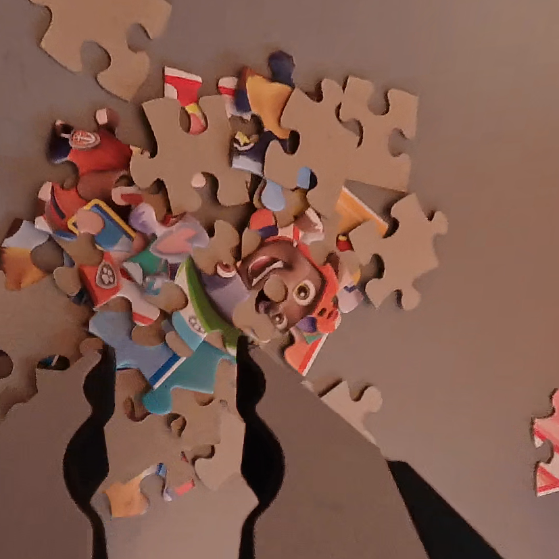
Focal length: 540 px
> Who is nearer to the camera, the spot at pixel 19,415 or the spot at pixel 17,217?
spot at pixel 19,415
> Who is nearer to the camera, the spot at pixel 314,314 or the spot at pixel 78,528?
spot at pixel 78,528
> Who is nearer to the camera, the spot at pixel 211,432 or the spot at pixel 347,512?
spot at pixel 347,512
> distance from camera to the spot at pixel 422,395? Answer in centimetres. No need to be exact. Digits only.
25
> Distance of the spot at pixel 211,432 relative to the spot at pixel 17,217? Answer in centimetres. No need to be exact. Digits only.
10
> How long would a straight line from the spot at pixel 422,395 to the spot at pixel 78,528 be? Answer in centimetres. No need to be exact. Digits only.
20
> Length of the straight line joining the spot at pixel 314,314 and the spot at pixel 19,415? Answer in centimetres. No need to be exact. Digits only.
14
